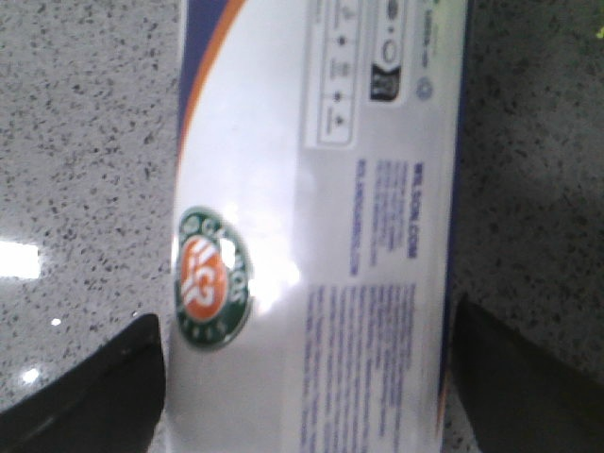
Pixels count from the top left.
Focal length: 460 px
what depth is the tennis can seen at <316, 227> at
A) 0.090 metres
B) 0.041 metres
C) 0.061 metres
A)
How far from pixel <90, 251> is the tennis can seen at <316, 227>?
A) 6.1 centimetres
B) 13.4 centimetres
B)
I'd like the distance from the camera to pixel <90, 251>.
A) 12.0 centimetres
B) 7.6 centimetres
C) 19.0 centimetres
C)
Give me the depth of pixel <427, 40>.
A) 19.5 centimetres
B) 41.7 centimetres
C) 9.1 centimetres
C)
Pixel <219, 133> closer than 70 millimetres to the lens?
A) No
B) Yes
A)
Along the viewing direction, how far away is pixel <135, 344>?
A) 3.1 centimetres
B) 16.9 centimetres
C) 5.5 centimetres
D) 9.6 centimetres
D)
